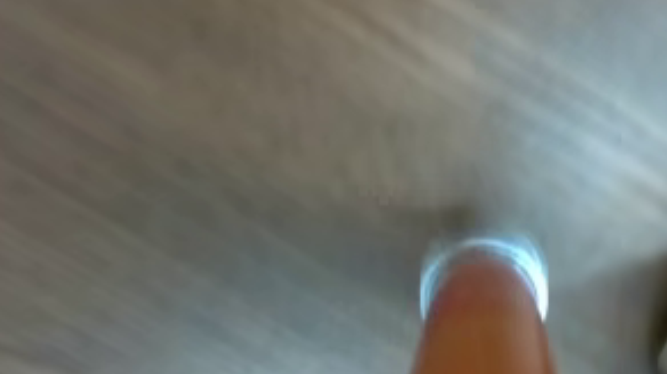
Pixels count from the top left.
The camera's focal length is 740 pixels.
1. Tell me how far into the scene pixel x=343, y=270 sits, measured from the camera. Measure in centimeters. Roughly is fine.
23 cm
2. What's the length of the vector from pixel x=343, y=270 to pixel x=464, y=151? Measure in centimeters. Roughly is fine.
5 cm
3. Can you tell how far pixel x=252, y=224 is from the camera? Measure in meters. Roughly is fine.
0.24 m
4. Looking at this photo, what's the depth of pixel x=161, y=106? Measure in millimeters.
234 mm
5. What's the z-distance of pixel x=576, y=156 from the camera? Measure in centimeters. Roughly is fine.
22 cm
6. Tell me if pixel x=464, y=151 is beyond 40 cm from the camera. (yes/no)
no
